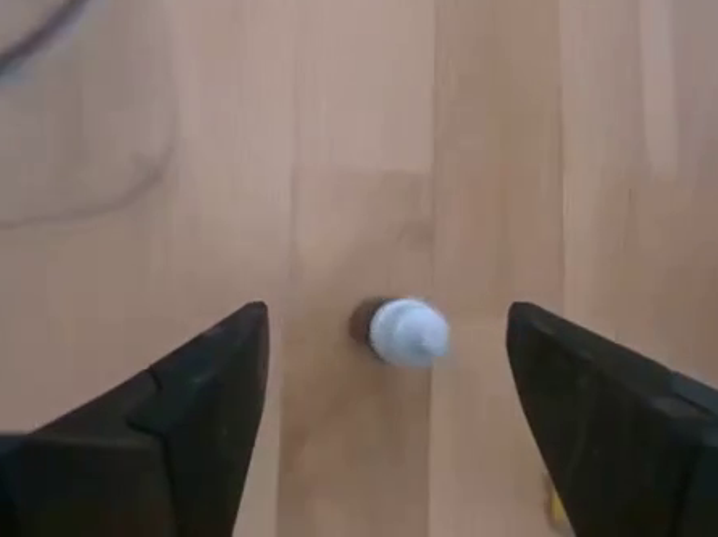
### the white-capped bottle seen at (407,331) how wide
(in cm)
Around 2.4 cm across.

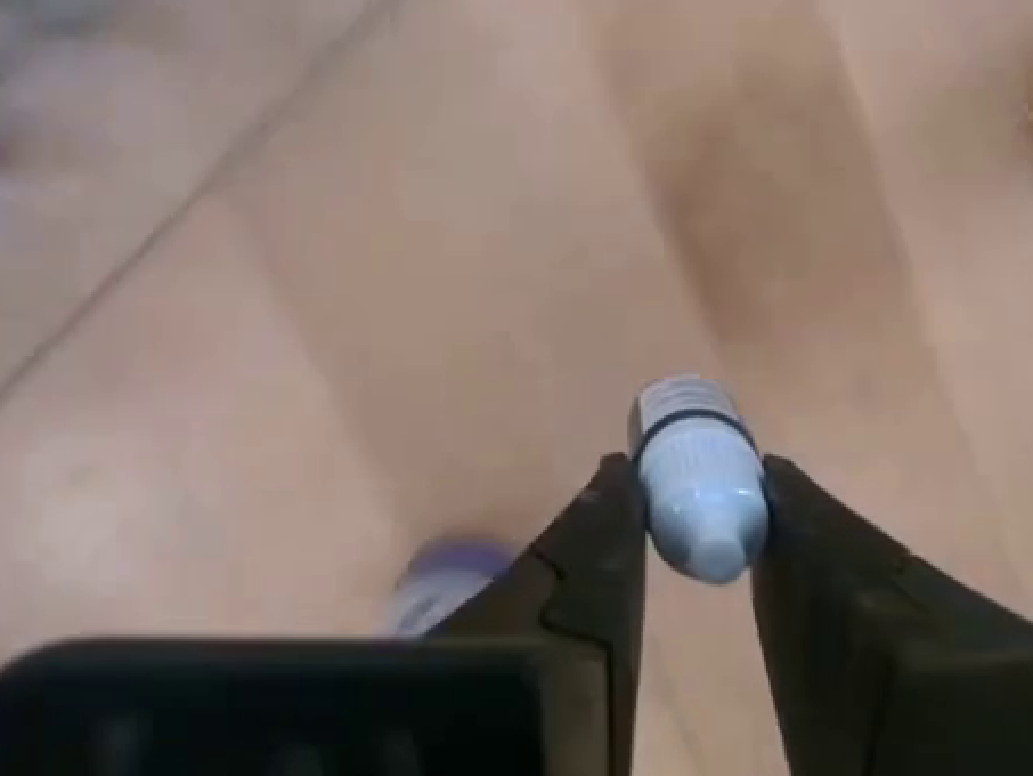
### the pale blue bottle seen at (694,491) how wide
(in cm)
Around 1.6 cm across.

